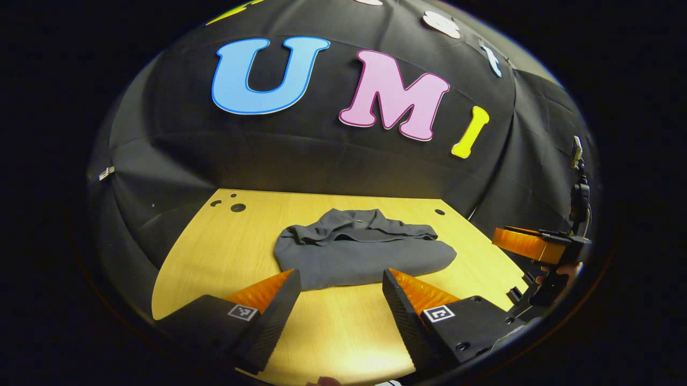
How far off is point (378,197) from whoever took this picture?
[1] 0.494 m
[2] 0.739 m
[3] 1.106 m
2

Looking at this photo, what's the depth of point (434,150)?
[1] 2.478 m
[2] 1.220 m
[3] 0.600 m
3

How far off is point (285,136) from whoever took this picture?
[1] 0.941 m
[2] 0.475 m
2

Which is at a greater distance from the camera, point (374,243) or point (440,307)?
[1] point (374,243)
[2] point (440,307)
1

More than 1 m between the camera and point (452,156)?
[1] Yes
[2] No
2

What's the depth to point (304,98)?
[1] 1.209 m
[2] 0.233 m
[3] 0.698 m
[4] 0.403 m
4

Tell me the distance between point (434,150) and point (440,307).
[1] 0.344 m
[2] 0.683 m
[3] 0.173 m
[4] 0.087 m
2

